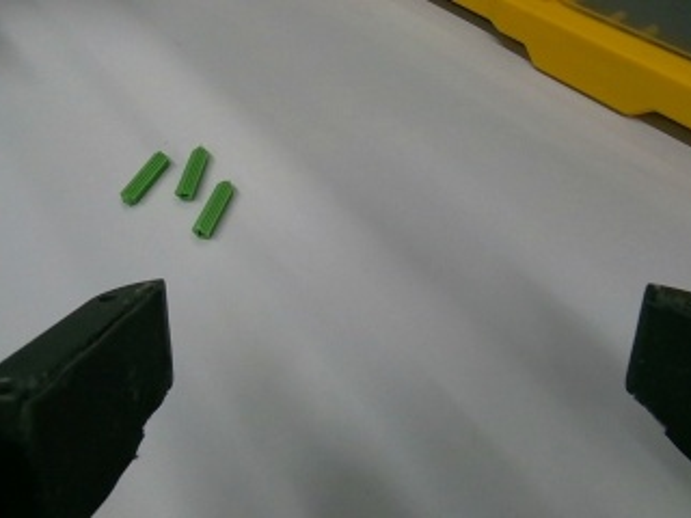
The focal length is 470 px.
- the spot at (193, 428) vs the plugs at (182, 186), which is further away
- The plugs at (182, 186).
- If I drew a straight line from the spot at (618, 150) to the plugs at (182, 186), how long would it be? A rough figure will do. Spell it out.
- Seven inches.
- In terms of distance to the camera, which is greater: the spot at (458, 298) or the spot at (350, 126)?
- The spot at (350, 126).
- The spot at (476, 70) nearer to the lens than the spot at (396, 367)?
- No.
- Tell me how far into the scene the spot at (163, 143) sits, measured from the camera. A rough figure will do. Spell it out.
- Eight inches.
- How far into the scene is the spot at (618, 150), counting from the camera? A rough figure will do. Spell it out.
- Seven inches.
